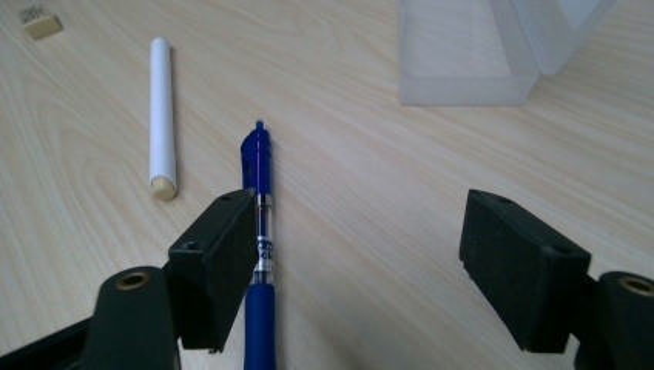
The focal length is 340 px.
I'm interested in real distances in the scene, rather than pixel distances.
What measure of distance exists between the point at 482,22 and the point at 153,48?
0.234 meters

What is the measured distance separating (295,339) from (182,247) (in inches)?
3.12

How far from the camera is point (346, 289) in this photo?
137 millimetres

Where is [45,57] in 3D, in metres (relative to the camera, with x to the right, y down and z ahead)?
(-0.224, -0.101, 0.266)

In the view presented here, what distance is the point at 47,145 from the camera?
0.206 metres

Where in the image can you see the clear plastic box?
[471, 54]

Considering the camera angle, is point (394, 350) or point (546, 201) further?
point (546, 201)

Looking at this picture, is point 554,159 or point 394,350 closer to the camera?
point 394,350

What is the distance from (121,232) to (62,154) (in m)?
0.079

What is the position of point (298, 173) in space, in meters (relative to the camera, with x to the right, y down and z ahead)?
(-0.015, -0.006, 0.174)

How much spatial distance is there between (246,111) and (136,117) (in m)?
0.072

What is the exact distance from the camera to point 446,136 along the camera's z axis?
178 millimetres

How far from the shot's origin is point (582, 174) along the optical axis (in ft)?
0.510

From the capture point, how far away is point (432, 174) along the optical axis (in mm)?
165

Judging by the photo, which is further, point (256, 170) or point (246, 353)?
point (256, 170)

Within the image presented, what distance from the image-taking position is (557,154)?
0.163 metres

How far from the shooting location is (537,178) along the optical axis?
15.7 cm

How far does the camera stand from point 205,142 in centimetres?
19.4

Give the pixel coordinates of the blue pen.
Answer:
(259,232)
